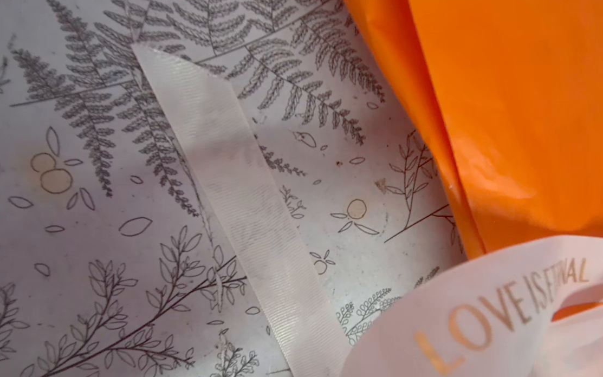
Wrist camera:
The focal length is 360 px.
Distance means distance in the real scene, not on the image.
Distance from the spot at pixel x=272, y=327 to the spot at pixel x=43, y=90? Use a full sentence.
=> The spot at pixel x=43, y=90 and the spot at pixel x=272, y=327 are 10.9 cm apart.
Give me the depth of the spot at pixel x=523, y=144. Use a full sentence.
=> In this image, the depth of the spot at pixel x=523, y=144 is roughly 12.7 cm.
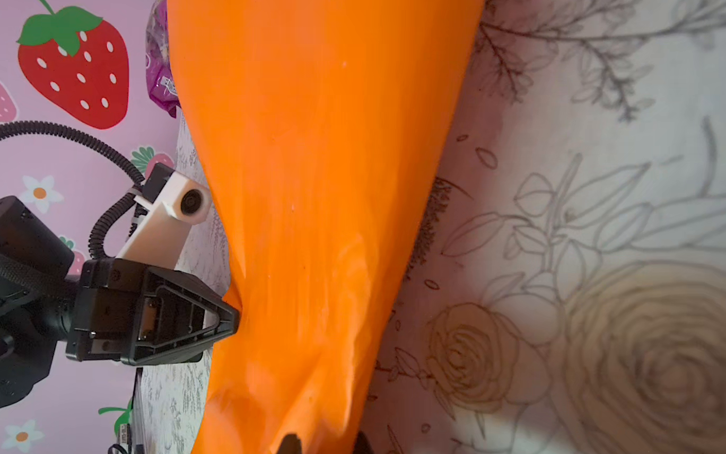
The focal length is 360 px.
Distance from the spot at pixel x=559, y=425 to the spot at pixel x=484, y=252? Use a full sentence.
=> The spot at pixel x=484, y=252 and the spot at pixel x=559, y=425 are 4.0 cm apart.
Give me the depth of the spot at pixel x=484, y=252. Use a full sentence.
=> In this image, the depth of the spot at pixel x=484, y=252 is roughly 9.9 cm.
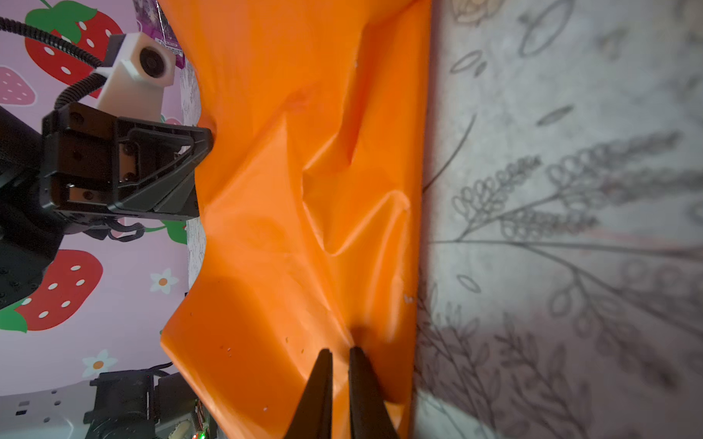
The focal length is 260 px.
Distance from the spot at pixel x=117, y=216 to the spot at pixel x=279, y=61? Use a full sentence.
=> The spot at pixel x=279, y=61 and the spot at pixel x=117, y=216 are 19.5 cm apart.
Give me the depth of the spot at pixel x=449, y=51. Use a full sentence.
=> In this image, the depth of the spot at pixel x=449, y=51 is roughly 6.3 cm.
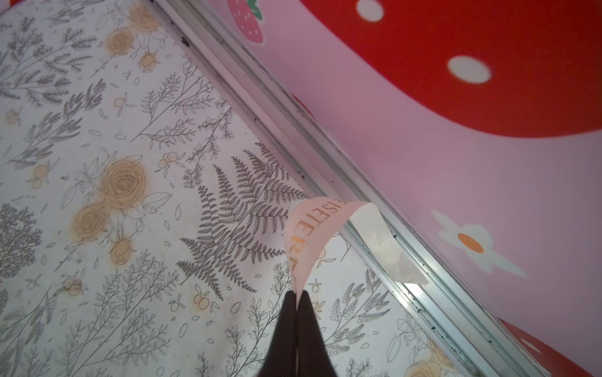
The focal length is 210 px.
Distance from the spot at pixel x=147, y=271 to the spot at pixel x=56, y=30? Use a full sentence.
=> The spot at pixel x=56, y=30 and the spot at pixel x=147, y=271 are 25.6 cm apart.
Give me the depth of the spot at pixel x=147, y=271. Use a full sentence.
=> In this image, the depth of the spot at pixel x=147, y=271 is roughly 18.2 cm.
